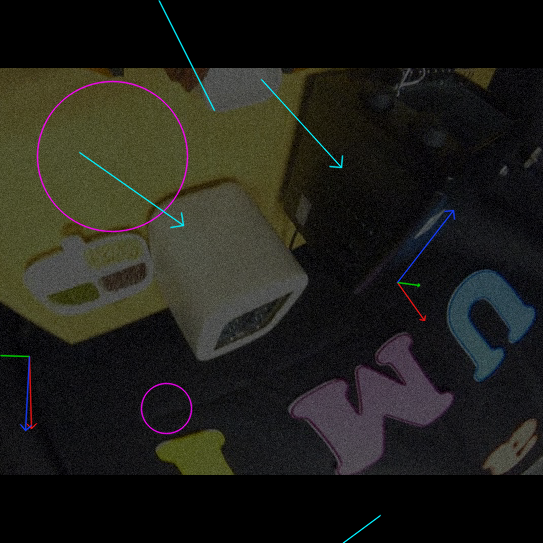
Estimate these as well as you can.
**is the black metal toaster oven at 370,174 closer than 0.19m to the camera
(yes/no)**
no

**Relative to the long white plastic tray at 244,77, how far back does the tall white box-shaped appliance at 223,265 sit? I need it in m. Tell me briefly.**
by 0.08m

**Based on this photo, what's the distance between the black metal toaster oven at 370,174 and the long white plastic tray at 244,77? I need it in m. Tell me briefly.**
Roughly 0.15m.

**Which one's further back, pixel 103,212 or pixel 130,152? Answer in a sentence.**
Pixel 103,212 is the farther one.

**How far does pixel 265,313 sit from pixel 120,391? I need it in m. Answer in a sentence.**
I'd say 0.50m.

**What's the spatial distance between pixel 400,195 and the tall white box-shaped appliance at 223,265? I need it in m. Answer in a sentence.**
I get 0.17m.

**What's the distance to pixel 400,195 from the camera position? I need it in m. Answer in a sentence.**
I'd say 0.26m.

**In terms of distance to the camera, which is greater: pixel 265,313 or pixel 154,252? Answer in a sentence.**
That would be pixel 265,313.

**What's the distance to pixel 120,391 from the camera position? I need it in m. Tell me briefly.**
Estimated at 0.67m.

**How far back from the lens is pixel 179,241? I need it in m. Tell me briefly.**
Roughly 0.31m from the viewpoint.

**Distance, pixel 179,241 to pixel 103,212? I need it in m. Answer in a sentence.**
That's roughly 0.08m.

